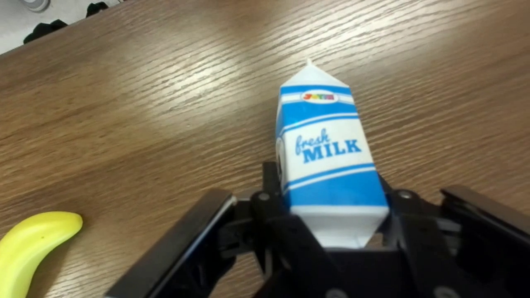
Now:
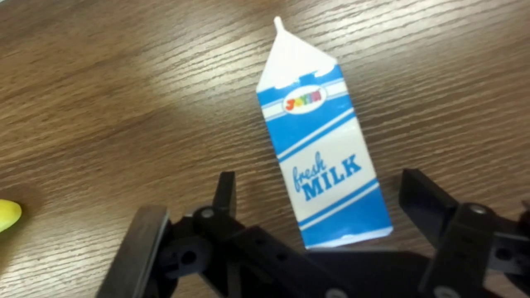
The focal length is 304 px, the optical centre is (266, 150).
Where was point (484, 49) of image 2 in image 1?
[476, 66]
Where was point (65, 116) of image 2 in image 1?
[122, 132]
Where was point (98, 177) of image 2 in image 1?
[155, 185]
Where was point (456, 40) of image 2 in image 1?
[455, 60]
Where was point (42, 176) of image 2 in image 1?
[100, 187]
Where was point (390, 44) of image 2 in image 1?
[404, 64]
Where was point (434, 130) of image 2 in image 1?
[442, 130]
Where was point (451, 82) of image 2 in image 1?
[453, 93]
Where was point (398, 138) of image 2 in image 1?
[415, 138]
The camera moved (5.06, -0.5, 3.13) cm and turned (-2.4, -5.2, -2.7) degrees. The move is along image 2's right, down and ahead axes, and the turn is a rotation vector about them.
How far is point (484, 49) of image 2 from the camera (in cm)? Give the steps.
Match in image 1: (476, 66)
Lens distortion: small
Without the rotation = (476, 66) rotated by (2.4, 5.2, 2.7) degrees = (527, 57)
Shift in x = 527 - 484 = 43 px
Pixels from centre = 527 - 266 = 261 px
Depth = (focal length * move right - pixels from centre * move ahead) / shift = (304 * 5.06 - 261 * 3.13) / 43 = (1538.24 - 816.93) / 43 = 721.31 / 43 = 16.8 cm
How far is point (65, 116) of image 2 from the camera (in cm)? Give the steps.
Match in image 1: (122, 132)
Lens distortion: small
Without the rotation = (122, 132) rotated by (2.4, 5.2, 2.7) degrees = (155, 114)
Shift in x = 155 - 65 = 90 px
Pixels from centre = 155 - 266 = -111 px
Depth = (focal length * move right - pixels from centre * move ahead) / shift = (304 * 5.06 - (-111) * 3.13) / 90 = (1538.24 - (-347.43)) / 90 = 1885.67 / 90 = 21.0 cm
